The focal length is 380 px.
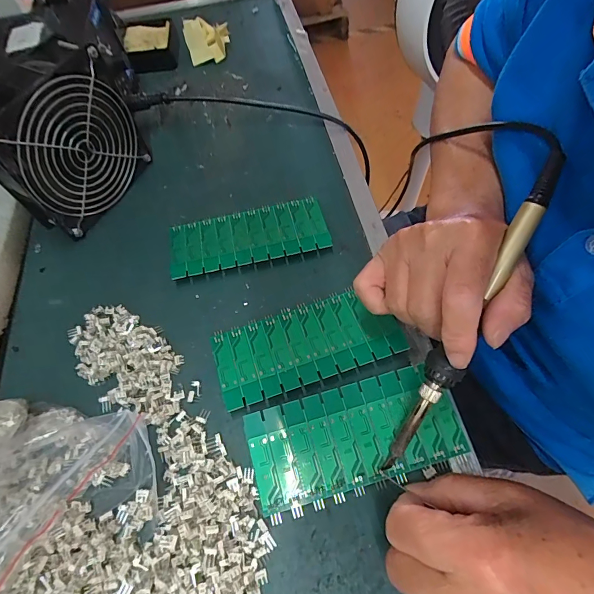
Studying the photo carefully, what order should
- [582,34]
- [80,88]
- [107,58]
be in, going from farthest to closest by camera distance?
1. [107,58]
2. [80,88]
3. [582,34]

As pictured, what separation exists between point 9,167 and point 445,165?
0.33 meters

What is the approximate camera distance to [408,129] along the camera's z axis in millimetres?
1520

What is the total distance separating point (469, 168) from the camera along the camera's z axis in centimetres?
29.4

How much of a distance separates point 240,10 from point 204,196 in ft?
1.05

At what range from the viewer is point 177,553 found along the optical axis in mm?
226

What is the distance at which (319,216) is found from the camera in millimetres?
344

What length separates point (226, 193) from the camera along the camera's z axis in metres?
0.38

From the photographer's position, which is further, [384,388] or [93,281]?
[93,281]

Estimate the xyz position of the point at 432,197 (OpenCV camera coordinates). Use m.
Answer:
(0.108, -0.080, 0.302)

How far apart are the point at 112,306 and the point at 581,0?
0.37 metres

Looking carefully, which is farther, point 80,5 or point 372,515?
point 80,5

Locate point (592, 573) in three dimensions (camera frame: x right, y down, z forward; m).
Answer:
(0.120, 0.113, 0.154)

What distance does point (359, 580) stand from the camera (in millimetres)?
224

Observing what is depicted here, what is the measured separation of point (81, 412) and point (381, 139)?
1.51 meters

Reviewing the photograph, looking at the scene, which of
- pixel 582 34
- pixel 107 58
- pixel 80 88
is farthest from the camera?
pixel 107 58

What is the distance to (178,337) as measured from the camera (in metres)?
0.30

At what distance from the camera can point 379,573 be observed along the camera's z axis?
22.5 cm

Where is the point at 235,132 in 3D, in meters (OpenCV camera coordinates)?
(-0.067, -0.180, 0.414)

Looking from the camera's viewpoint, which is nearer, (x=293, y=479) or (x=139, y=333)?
(x=293, y=479)

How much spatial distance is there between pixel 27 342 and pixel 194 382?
0.486 ft

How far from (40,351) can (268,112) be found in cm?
32.1

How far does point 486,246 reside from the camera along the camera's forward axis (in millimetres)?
204
